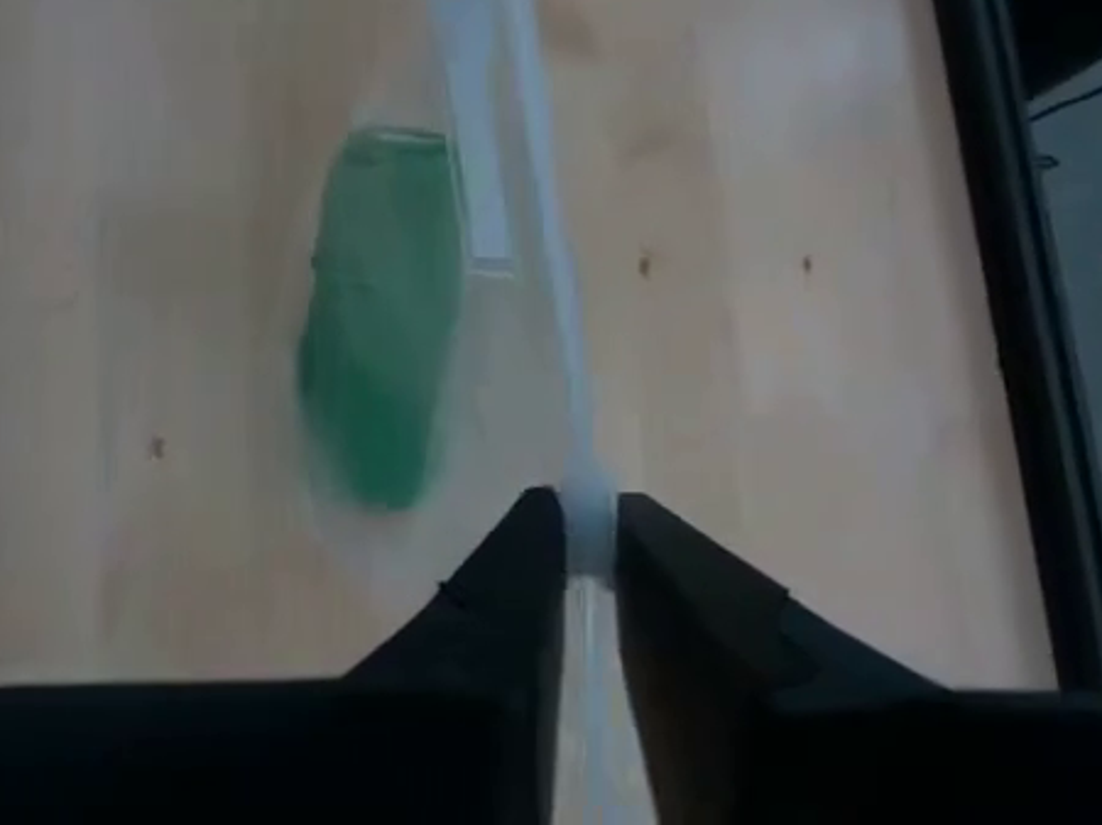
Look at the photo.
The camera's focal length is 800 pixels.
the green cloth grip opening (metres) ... 0.046
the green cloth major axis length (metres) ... 0.123
